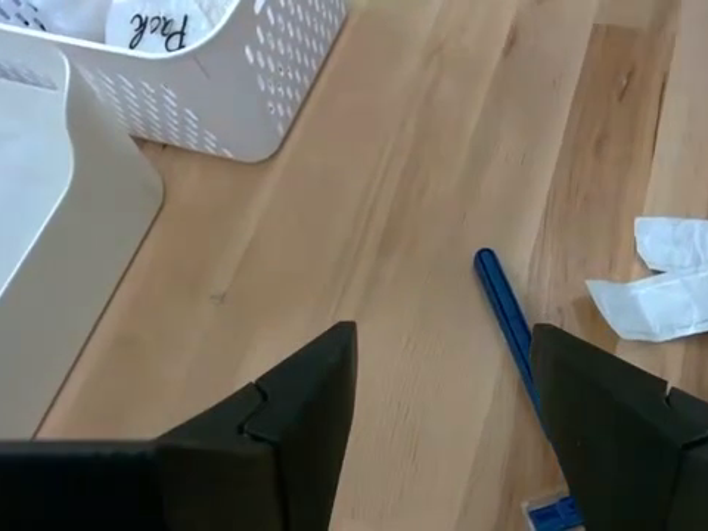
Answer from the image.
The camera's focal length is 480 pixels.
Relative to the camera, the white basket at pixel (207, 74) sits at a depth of 7.7 in.
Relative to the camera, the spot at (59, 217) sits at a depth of 8.0 in.
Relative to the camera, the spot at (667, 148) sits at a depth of 8.6 in.
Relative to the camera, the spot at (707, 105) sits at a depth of 8.7 in.
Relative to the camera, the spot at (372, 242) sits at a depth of 9.1 in.
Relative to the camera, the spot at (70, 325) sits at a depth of 9.0 in.
